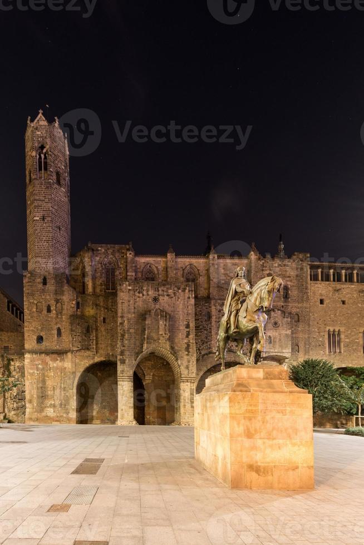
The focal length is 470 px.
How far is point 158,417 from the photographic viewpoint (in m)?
46.5

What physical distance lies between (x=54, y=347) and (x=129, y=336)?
6.75 meters

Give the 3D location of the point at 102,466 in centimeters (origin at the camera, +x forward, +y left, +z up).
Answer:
(1189, 200, -487)

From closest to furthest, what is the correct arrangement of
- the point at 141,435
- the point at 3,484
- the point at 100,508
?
the point at 100,508
the point at 3,484
the point at 141,435

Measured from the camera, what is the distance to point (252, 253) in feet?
162

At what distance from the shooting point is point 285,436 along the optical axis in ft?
30.7

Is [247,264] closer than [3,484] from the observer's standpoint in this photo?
No

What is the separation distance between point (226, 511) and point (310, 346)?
4303cm

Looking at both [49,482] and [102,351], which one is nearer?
[49,482]

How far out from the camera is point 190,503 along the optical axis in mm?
7961

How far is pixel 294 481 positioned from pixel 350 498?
3.51 ft

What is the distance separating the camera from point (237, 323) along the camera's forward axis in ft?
40.0

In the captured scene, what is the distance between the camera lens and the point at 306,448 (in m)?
9.34

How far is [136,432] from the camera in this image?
26141mm

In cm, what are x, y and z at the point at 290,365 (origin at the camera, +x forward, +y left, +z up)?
(4500, -1028, -880)

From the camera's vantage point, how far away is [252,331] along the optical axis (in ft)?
38.5

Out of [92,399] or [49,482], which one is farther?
[92,399]

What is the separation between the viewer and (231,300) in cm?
1242

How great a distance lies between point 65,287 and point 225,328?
32455mm

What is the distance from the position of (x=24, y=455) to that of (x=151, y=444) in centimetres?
601

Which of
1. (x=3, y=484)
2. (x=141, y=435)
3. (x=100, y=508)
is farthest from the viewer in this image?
(x=141, y=435)

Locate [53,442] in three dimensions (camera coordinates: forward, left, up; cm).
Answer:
(1838, 498, -662)

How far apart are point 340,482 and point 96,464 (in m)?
5.99
